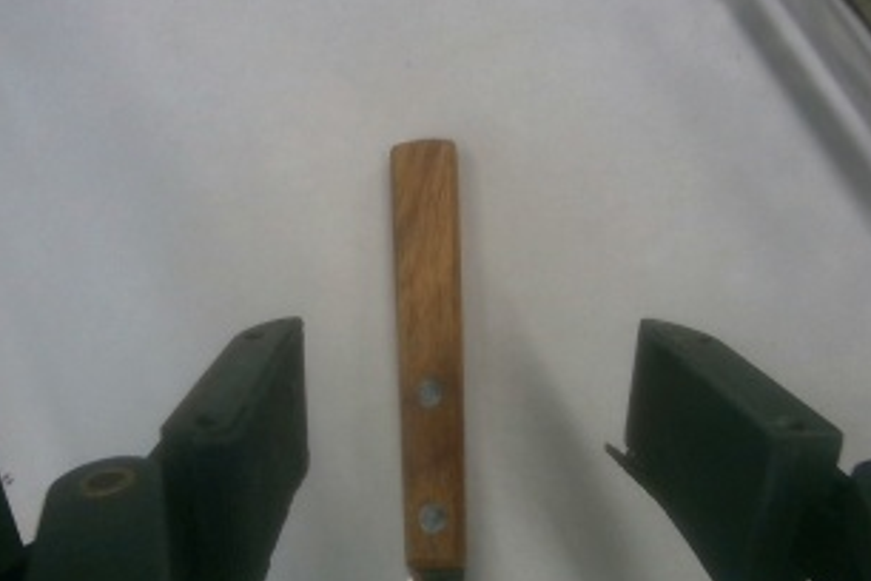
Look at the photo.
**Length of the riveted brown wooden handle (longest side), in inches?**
3.9

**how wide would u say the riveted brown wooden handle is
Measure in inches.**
0.6

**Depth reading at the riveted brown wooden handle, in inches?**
5.8

